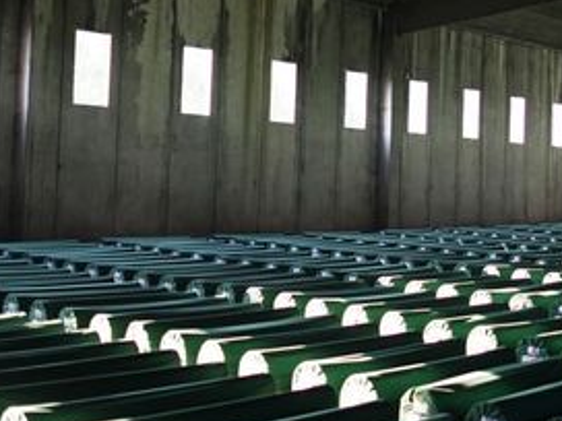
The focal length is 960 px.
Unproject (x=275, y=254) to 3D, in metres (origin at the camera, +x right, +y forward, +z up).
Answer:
(-0.06, 13.26, -0.60)

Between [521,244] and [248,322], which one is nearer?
[248,322]

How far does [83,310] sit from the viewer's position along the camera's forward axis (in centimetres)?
745

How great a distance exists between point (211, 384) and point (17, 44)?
1169 cm

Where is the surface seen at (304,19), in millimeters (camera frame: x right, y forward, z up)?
(491, 19543, 3945)

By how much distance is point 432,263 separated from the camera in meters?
12.6

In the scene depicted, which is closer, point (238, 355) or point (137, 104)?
point (238, 355)

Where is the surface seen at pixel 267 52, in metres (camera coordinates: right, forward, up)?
(-0.26, 18.94, 3.15)

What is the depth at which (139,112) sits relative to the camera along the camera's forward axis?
16898 millimetres

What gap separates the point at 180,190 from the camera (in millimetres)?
17553

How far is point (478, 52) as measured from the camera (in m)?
23.7

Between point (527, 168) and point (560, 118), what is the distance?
2.31 m

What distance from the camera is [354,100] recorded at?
20487 mm

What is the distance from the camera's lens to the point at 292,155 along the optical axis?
19258 millimetres

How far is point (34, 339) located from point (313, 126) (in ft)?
44.7

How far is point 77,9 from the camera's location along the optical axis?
1604 centimetres

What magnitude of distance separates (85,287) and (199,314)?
1.89 metres

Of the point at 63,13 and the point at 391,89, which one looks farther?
the point at 391,89

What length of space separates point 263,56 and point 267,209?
9.92ft

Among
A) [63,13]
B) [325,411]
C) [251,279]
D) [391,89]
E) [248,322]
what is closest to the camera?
[325,411]

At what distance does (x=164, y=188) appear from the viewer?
681 inches

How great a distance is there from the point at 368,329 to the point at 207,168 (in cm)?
1126

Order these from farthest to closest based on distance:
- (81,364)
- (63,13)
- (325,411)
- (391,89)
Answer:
(391,89) → (63,13) → (81,364) → (325,411)
